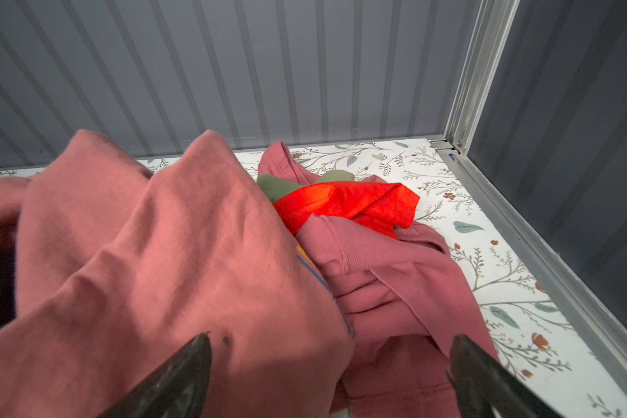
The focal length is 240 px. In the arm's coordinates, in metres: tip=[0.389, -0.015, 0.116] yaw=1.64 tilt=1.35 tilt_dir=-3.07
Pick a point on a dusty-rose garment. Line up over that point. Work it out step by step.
Dusty-rose garment: at (161, 258)
Going straight down, the gripper lands at: (331, 397)
Gap right in the picture: about -0.077 m
Gap up in the picture: about 0.031 m
Picture right, in the arm's axes = (cos(yaw), sin(yaw)) = (cos(1.64), sin(1.64)) = (-0.069, 0.998)
Picture up, in the arm's axes = (-sin(yaw), cos(yaw)) = (-0.998, -0.069)
Move = gap right * picture right + gap up * picture up = -0.077 * (-0.069, 0.998) + 0.031 * (-0.998, -0.069) = (-0.026, -0.079) m
New position = tip + move = (0.389, -0.015) + (-0.026, -0.079) = (0.363, -0.094) m
Length of the move = sqrt((-0.026)^2 + (-0.079)^2) = 0.083 m
Already lined up (within 0.02 m)? 0.083 >= 0.02, so no
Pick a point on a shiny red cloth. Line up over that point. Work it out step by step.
Shiny red cloth: at (376, 205)
Going straight down, the gripper lands at: (331, 397)
Gap right in the picture: about 0.041 m
Gap up in the picture: about 0.130 m
Picture right, in the arm's axes = (cos(yaw), sin(yaw)) = (cos(1.64), sin(1.64)) = (-0.069, 0.998)
Picture up, in the arm's axes = (-sin(yaw), cos(yaw)) = (-0.998, -0.069)
Move = gap right * picture right + gap up * picture up = 0.041 * (-0.069, 0.998) + 0.130 * (-0.998, -0.069) = (-0.133, 0.032) m
New position = tip + move = (0.389, -0.015) + (-0.133, 0.032) = (0.256, 0.017) m
Length of the move = sqrt((-0.133)^2 + 0.032^2) = 0.137 m
Already lined up (within 0.02 m)? 0.137 >= 0.02, so no
